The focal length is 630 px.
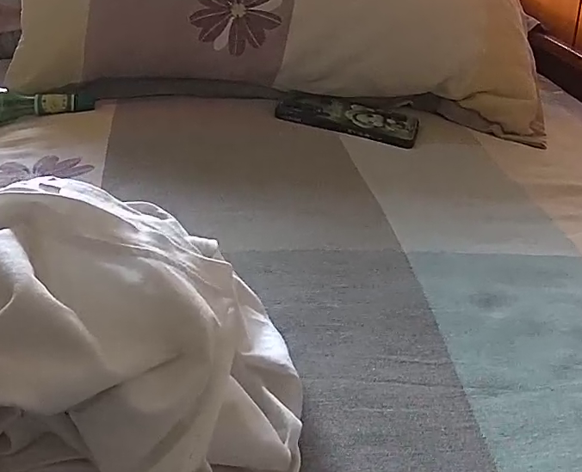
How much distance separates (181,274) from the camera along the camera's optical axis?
276 mm

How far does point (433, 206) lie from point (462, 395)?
244 millimetres

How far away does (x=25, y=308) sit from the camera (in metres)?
0.224

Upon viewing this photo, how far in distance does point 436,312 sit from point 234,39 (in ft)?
1.478

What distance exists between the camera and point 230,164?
61.9cm

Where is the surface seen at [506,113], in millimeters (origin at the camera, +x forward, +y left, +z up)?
(768, -273, 163)

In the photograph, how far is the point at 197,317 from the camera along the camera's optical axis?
0.262m

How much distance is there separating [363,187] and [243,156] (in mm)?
124

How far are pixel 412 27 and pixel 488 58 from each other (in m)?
0.101

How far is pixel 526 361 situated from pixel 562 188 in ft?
1.059

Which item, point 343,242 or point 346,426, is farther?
point 343,242

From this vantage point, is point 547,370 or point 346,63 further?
point 346,63

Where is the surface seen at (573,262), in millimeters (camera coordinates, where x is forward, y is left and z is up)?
(517, -245, -10)

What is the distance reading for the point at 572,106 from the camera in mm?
942

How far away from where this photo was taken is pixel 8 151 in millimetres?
637

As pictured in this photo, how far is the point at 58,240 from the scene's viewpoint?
26.4 cm

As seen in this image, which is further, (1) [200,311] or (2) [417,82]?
(2) [417,82]

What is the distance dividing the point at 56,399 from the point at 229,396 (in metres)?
0.091

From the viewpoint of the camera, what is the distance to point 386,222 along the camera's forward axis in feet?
1.778

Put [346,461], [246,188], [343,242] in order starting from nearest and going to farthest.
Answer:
[346,461] → [343,242] → [246,188]

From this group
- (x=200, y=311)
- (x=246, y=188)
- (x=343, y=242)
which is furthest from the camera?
(x=246, y=188)

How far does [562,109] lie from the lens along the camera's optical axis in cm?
91.7

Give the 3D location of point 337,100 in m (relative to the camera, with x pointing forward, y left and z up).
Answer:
(0.781, -0.062, 0.168)
